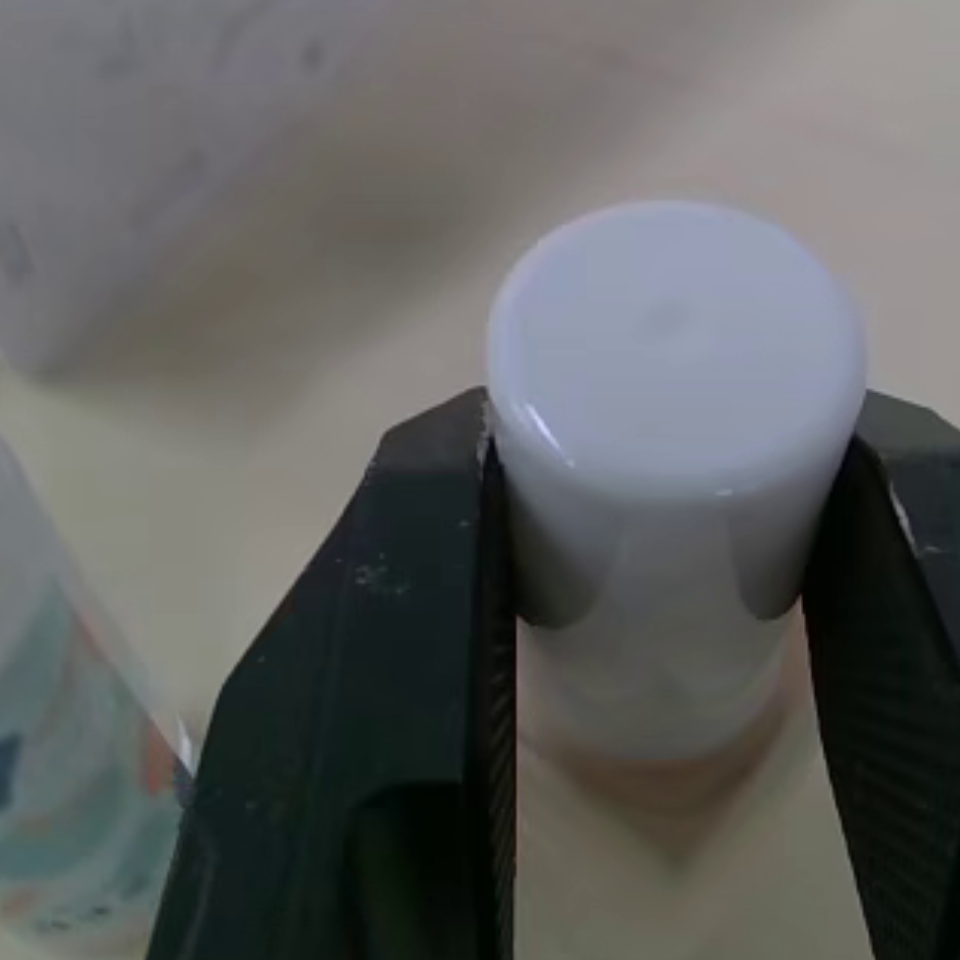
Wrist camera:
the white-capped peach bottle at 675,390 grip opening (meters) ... 0.021
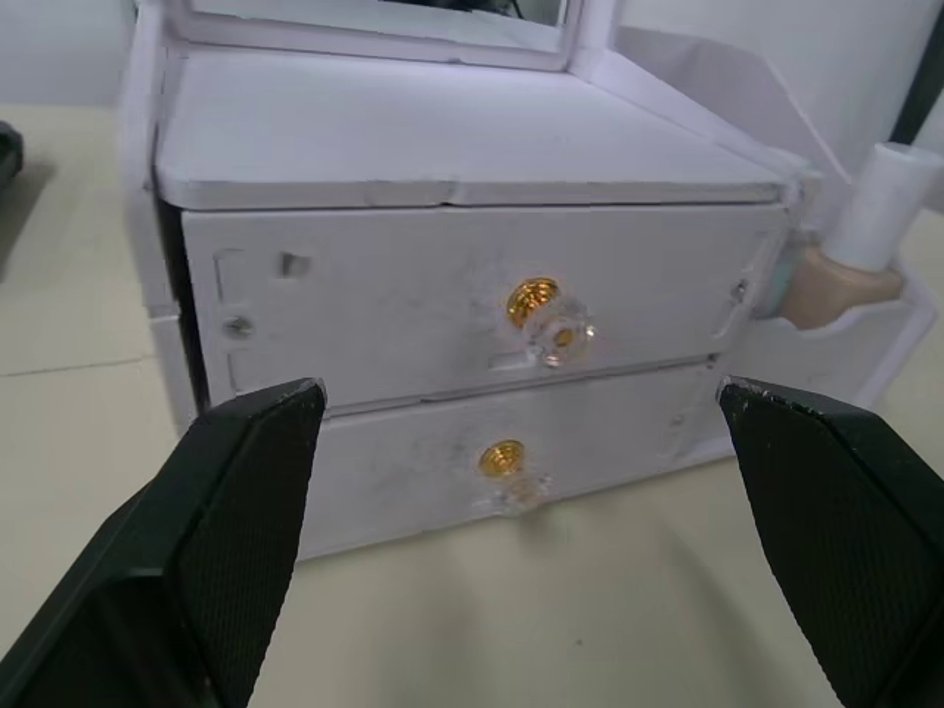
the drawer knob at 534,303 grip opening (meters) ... 0.017
